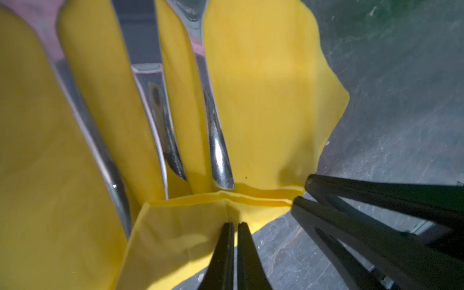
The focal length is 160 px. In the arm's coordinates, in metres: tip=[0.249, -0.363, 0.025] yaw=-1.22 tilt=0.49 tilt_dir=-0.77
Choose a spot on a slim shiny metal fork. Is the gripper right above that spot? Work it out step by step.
Slim shiny metal fork: at (191, 9)
Spot straight below the gripper: (225, 222)
Offset right in the picture ≈ -0.015 m
Offset up in the picture ≈ 0.105 m
Picture right, in the arm's axes = (cos(yaw), sin(yaw)) = (cos(-1.22), sin(-1.22)) = (0.344, -0.939)
Picture up, in the arm's axes = (-sin(yaw), cos(yaw)) = (0.939, 0.344)
Move = offset right * picture right + offset up * picture up = -0.015 * (0.344, -0.939) + 0.105 * (0.939, 0.344) = (0.093, 0.050) m
Goal = tip + move = (0.249, -0.363) + (0.093, 0.050) = (0.342, -0.313) m
Distance to move = sqrt(0.093^2 + 0.050^2) = 0.106 m
Lined up (within 0.02 m)? 0.106 >= 0.02, so no
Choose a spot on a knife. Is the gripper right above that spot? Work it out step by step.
Knife: at (136, 12)
Spot straight below the gripper: (225, 222)
Offset right in the picture ≈ -0.036 m
Offset up in the picture ≈ 0.100 m
Picture right, in the arm's axes = (cos(yaw), sin(yaw)) = (cos(-1.22), sin(-1.22)) = (0.344, -0.939)
Picture up, in the arm's axes = (-sin(yaw), cos(yaw)) = (0.939, 0.344)
Move = offset right * picture right + offset up * picture up = -0.036 * (0.344, -0.939) + 0.100 * (0.939, 0.344) = (0.082, 0.068) m
Goal = tip + move = (0.249, -0.363) + (0.082, 0.068) = (0.331, -0.295) m
Distance to move = sqrt(0.082^2 + 0.068^2) = 0.107 m
Lined up (within 0.02 m)? 0.107 >= 0.02, so no
